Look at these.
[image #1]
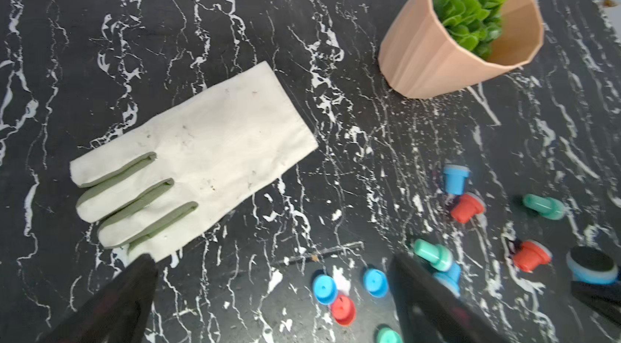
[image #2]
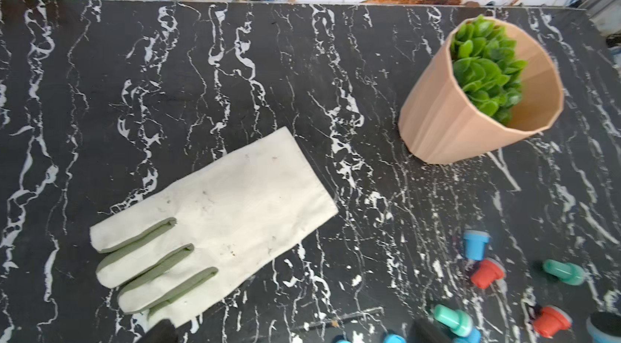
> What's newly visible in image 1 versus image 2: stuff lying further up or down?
down
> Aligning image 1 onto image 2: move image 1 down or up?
down
